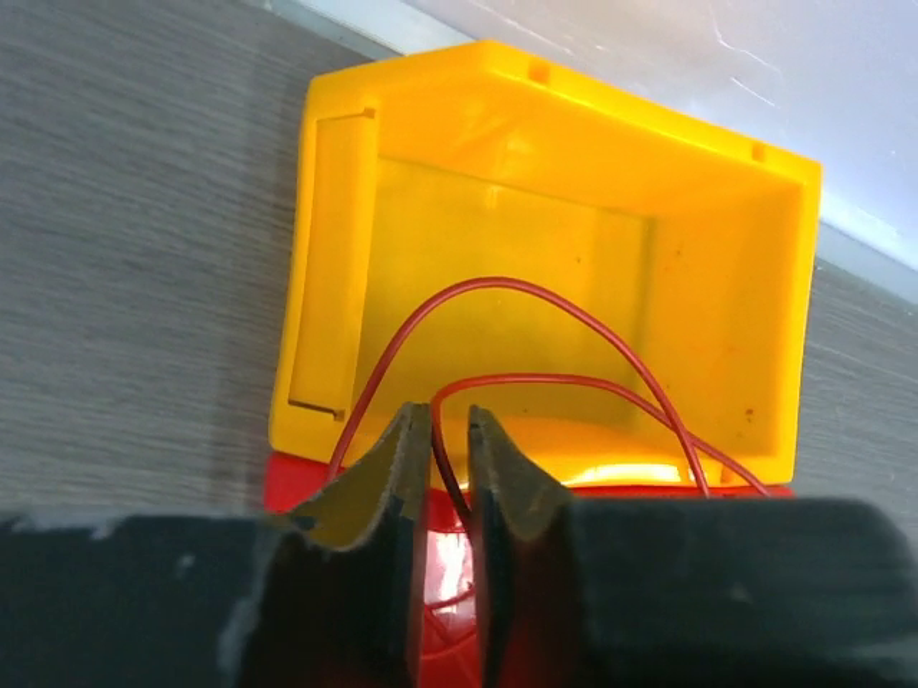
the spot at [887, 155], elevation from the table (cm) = 5.5
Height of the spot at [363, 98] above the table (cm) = 4.5
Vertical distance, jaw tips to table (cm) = 7.5
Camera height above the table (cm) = 21.3
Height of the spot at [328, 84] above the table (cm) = 3.5
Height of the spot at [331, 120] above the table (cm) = 3.6
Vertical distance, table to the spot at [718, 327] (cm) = 4.7
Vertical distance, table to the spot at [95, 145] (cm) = 0.0
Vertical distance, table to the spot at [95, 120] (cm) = 0.0
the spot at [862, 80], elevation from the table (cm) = 7.7
